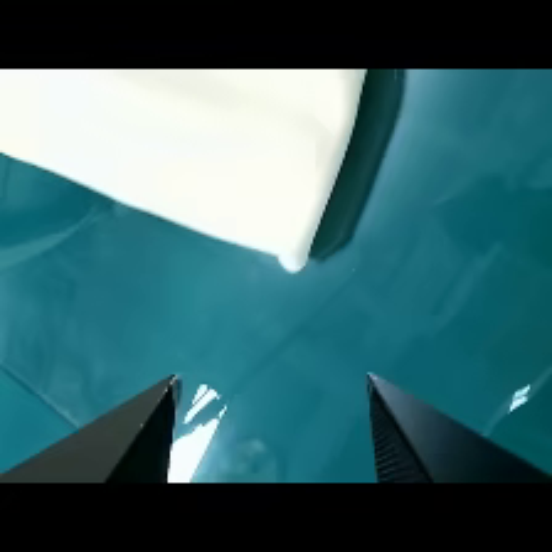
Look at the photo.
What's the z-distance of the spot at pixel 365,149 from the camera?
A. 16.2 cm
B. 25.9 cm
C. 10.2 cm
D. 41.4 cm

B

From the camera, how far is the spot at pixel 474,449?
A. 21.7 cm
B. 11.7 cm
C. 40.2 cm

B

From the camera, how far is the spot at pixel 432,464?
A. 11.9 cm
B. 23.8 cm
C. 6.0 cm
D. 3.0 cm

A

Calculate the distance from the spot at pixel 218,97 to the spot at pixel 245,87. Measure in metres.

0.015 m

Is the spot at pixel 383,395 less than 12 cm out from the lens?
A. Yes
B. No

B

